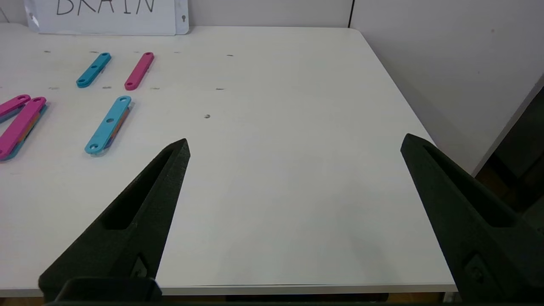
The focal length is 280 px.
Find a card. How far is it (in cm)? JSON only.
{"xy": [106, 15], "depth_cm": 59.1}
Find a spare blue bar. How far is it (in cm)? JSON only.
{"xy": [93, 69], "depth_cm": 46.5}
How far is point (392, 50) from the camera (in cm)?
58.4
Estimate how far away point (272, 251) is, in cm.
24.2
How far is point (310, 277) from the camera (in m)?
0.227
